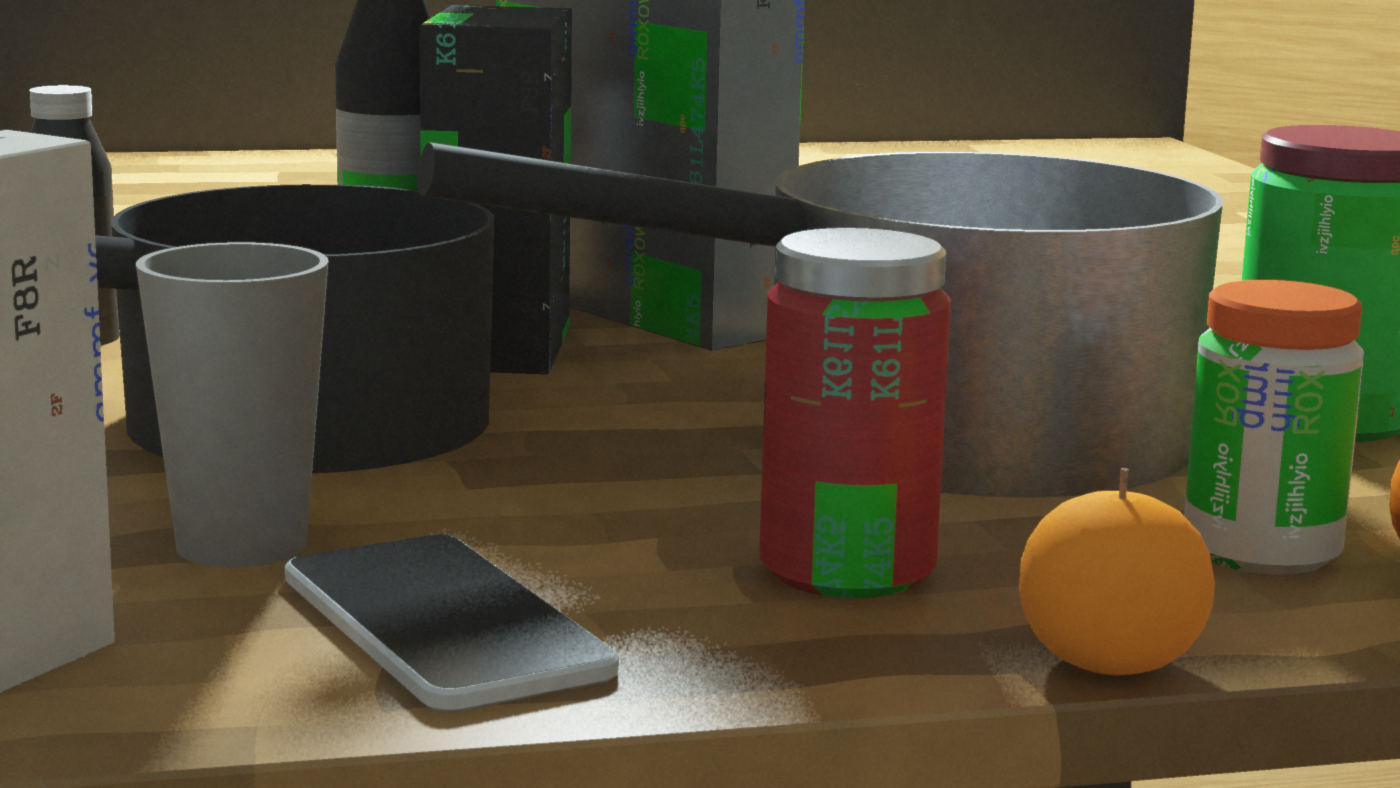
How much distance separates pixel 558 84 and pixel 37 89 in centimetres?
26.6

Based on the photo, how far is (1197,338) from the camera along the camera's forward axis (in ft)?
3.23

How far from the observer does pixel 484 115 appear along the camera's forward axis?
109.8 cm

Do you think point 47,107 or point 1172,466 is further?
point 47,107

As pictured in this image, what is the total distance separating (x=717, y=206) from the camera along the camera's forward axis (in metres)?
0.96

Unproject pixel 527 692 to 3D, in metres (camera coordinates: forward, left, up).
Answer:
(0.735, 0.056, -0.097)

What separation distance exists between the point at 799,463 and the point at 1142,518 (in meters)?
0.13

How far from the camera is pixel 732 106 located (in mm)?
1157

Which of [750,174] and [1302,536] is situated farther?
[750,174]

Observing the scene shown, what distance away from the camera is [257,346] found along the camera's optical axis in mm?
822

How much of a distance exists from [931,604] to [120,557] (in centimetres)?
30.7

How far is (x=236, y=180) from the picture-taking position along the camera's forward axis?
64.39 inches

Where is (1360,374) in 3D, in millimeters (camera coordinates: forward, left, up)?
(860, -251, 7)

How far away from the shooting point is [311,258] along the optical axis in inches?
33.95

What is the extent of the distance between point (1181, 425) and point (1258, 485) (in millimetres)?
135

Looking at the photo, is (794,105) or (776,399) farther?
(794,105)

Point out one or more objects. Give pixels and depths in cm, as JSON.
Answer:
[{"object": "pot", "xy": [1026, 305], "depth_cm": 93.1}, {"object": "cup", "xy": [236, 393], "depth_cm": 82.6}]

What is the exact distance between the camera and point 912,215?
111.5 centimetres
